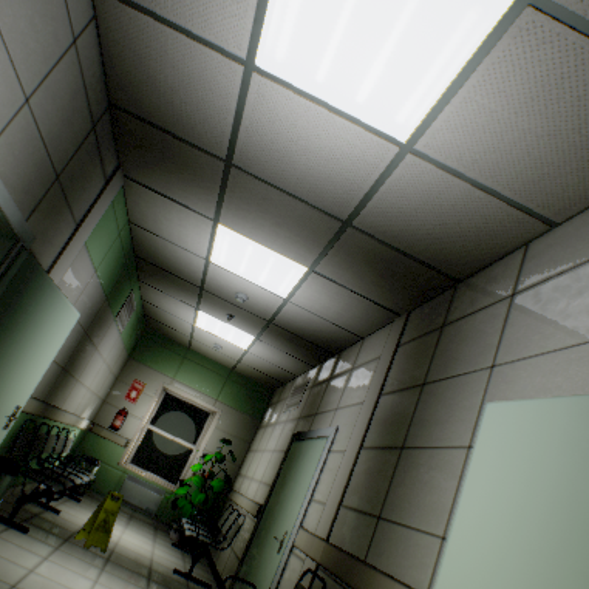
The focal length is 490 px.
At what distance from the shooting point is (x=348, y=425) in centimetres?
477

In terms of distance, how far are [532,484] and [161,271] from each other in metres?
5.48

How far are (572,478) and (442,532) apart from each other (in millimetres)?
1062

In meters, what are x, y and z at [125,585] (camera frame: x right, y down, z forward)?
(-1.66, 2.84, 4.69)

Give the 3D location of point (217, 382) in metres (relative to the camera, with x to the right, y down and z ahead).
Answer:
(-1.62, 1.83, 10.09)

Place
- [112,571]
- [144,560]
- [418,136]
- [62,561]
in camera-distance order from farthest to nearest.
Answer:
1. [144,560]
2. [112,571]
3. [62,561]
4. [418,136]

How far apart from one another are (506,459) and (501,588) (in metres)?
0.47

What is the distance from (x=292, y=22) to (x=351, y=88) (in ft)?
1.47

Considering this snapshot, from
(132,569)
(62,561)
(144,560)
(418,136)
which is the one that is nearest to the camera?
(418,136)

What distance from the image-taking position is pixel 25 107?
105 inches

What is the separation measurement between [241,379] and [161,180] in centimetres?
653

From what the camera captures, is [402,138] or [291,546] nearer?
[402,138]

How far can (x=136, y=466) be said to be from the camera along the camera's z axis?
30.7 ft

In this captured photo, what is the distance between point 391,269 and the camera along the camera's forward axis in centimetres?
413

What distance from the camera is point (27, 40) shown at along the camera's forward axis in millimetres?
2440

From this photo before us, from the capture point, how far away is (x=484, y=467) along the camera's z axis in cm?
211

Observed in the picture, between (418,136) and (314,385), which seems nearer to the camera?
(418,136)

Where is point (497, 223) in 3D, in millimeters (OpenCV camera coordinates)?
(1238, -434, 3142)

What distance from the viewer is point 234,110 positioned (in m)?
3.17

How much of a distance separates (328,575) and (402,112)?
315cm

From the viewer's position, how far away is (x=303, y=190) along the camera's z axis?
11.9ft

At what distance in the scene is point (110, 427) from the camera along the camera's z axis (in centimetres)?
915

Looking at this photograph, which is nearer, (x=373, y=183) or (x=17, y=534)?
(x=373, y=183)
